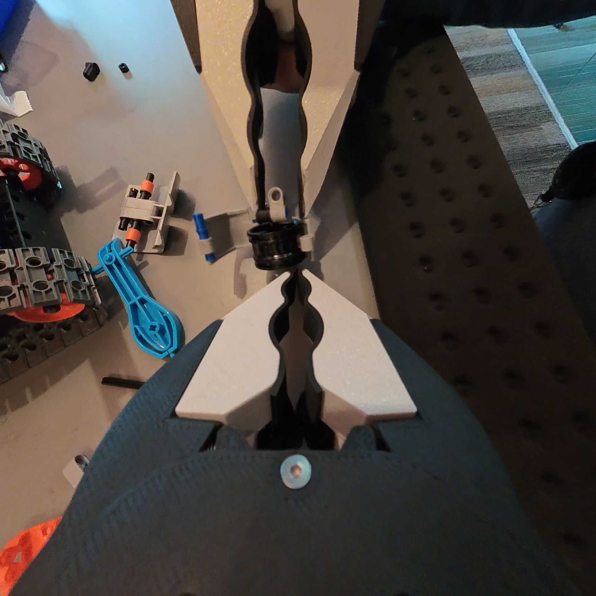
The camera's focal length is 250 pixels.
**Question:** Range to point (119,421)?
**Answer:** 6.2 cm.

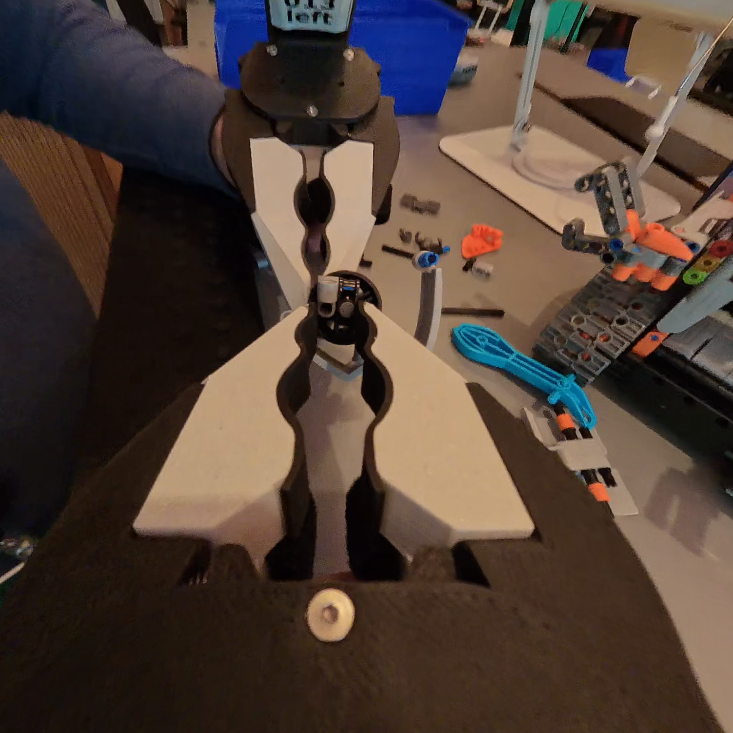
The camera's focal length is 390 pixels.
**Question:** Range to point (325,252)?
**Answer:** 18.6 cm.

